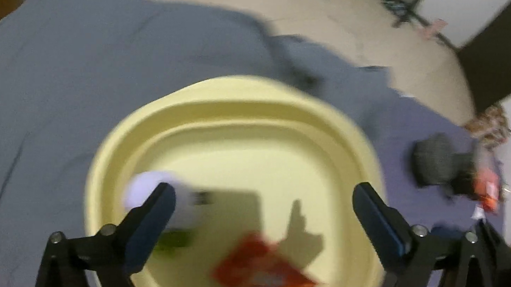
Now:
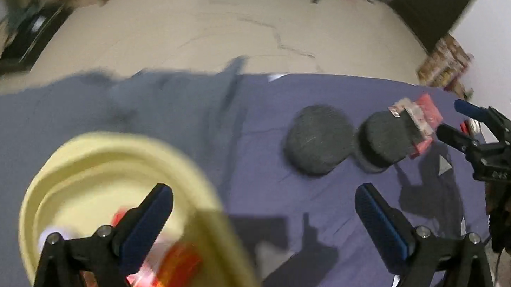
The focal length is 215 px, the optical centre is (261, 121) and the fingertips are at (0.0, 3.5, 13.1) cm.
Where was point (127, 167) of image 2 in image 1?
[301, 130]
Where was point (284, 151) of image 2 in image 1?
[408, 160]
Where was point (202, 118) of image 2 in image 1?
[368, 108]
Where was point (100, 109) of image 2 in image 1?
[261, 57]
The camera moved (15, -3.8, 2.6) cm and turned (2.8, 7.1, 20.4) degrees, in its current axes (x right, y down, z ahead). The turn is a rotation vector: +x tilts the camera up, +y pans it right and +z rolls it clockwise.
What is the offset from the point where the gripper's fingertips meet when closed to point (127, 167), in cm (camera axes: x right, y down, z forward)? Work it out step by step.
Same point in image 1: (301, 130)
Lens distortion: too large to triangulate
Depth ≈ 17.8 cm
Right of the camera ≈ -13.1 cm
Down from the camera ≈ 4.5 cm
Offset = (right, down, depth) - fingertips = (-13.1, 4.5, 17.8) - (0.0, 3.5, 13.1) = (-13.1, 1.0, 4.7) cm
Would the fingertips close on that exact spot? no
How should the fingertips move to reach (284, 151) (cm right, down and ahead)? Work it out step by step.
Same point in image 1: (408, 160)
Lens distortion: too large to triangulate
Depth ≈ 24.7 cm
Right of the camera = (x - centre x) × depth / focal length = (284 - 261) × 24.7 / 215 = 2.6 cm
Down from the camera = (y - centre y) × depth / focal length = (151 - 121) × 24.7 / 215 = 3.4 cm
Offset = (right, down, depth) - fingertips = (2.6, 3.4, 24.7) - (0.0, 3.5, 13.1) = (2.6, -0.1, 11.6) cm
Would the fingertips close on that exact spot? no
